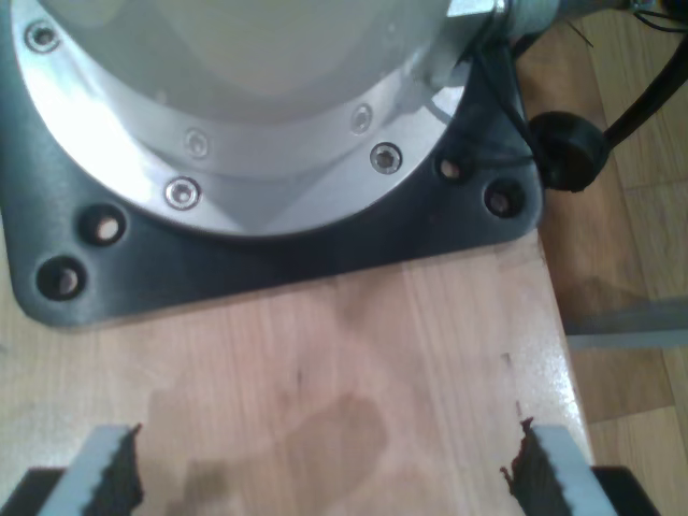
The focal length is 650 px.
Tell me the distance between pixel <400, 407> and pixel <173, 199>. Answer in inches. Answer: They're about 3.3 in apart.
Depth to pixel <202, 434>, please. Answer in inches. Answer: The camera is 7.0 in from pixel <202, 434>.
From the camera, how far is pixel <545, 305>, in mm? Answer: Looks like 193 mm.
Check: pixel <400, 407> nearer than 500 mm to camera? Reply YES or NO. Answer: YES
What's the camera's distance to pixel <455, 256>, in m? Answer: Around 0.192 m.
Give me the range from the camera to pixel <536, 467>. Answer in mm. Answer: I'd say 117 mm.
